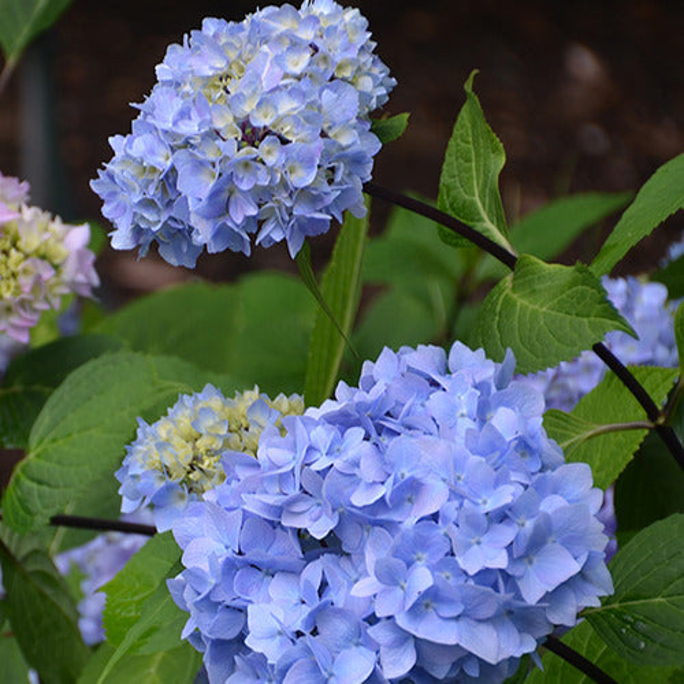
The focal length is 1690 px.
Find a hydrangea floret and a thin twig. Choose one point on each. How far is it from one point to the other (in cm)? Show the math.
Hydrangea floret: at (194, 448), depth: about 69.9 cm
Thin twig: at (443, 222), depth: about 71.5 cm
Gap across the image: about 14.0 cm
Depth gap = 71.5 - 69.9 = 1.6 cm
Straight-line distance = sqrt(gap across the image^2 + depth gap^2) = sqrt(14.0^2 + 1.6^2) = 14.1 cm
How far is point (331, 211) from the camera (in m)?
0.674
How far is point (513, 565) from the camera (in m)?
0.599
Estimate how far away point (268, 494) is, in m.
0.627
